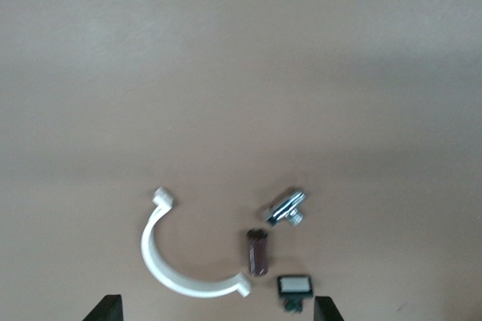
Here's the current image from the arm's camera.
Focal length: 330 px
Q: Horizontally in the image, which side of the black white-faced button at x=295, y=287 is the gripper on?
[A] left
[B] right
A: [A] left
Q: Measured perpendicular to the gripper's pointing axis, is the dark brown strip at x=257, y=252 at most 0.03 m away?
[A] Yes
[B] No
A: [B] No
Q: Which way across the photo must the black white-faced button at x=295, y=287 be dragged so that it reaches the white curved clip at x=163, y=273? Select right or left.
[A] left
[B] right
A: [A] left
